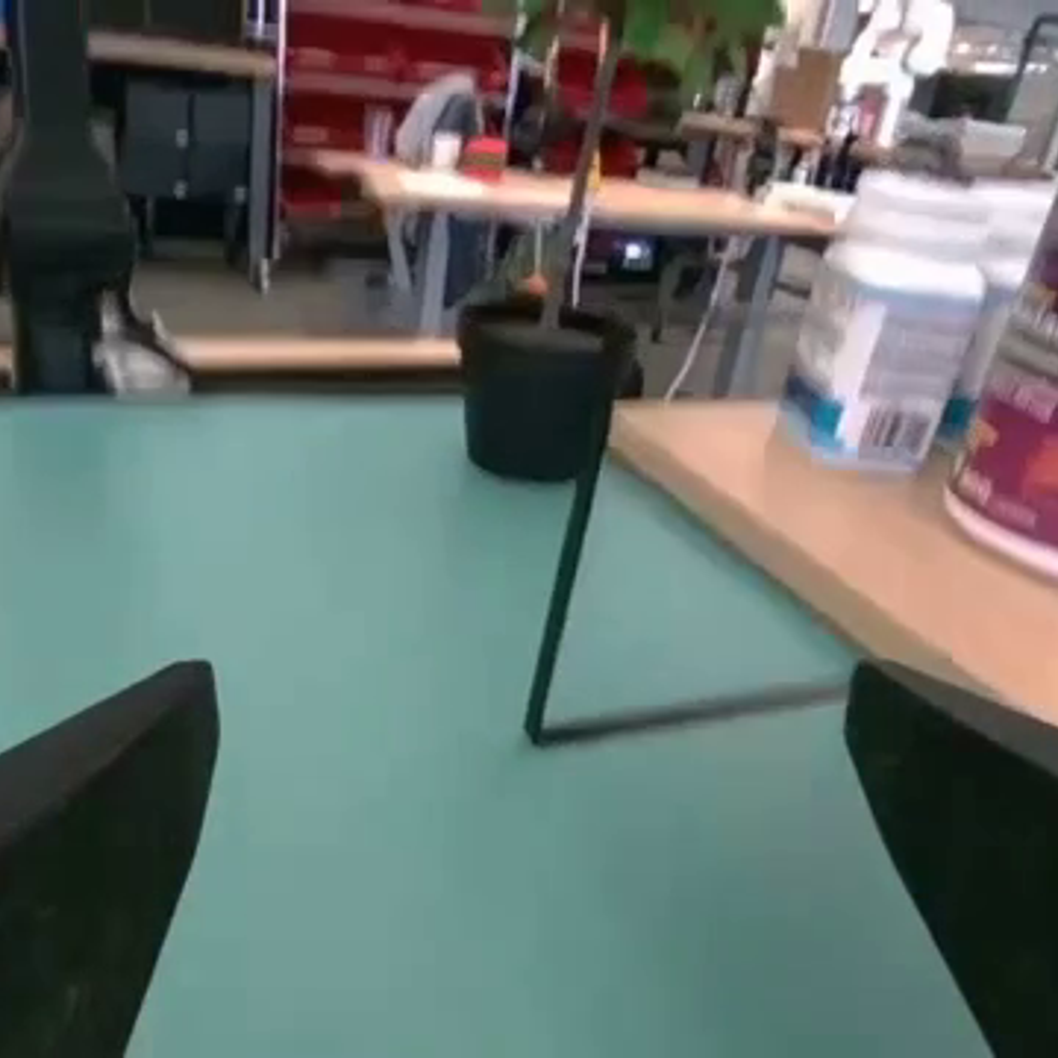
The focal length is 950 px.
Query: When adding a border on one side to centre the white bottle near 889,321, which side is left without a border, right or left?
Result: left
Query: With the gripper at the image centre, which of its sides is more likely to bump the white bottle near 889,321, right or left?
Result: right
